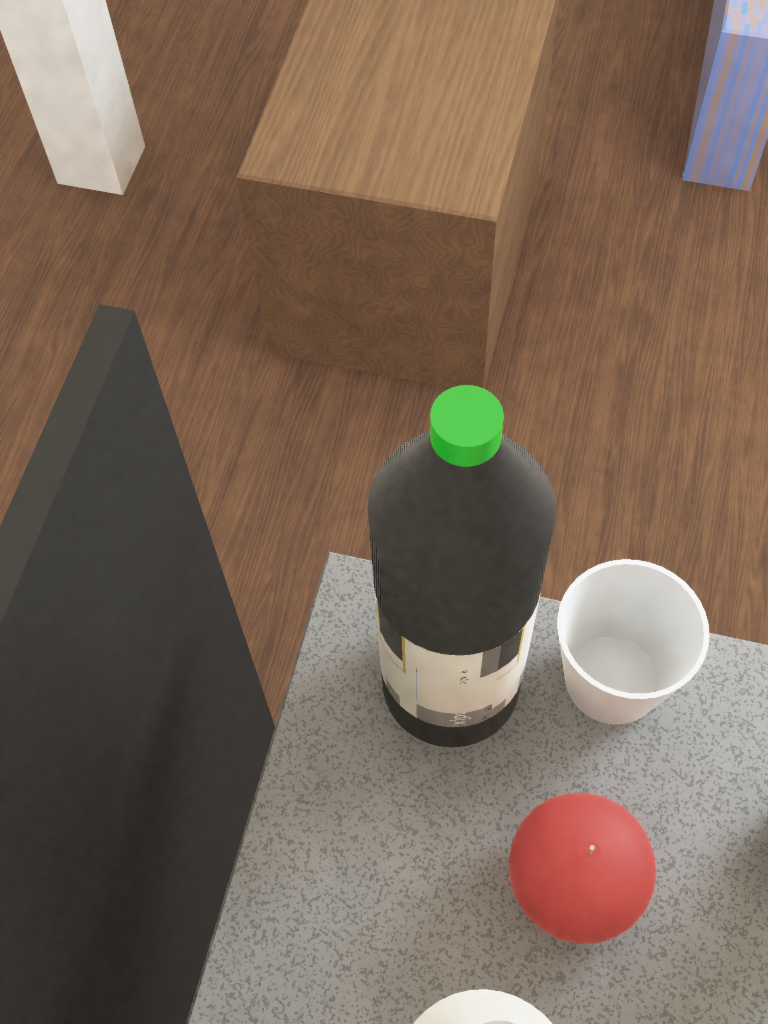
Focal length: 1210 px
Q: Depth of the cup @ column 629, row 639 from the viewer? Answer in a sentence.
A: The estimated depth of the cup @ column 629, row 639 from the camera is 776 mm.
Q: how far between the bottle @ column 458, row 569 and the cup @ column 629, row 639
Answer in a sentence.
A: Measured point to point, the bottle @ column 458, row 569 and the cup @ column 629, row 639 are 273 mm apart.
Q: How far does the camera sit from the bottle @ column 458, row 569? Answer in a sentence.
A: The camera is separated from the bottle @ column 458, row 569 by 540 mm.
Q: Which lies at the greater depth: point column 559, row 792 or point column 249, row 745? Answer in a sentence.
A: Between point column 249, row 745 and point column 559, row 792, the one that lies farther from the camera is point column 249, row 745.
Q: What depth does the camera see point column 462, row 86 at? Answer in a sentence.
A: The distance from the camera to point column 462, row 86 is 1618 mm.
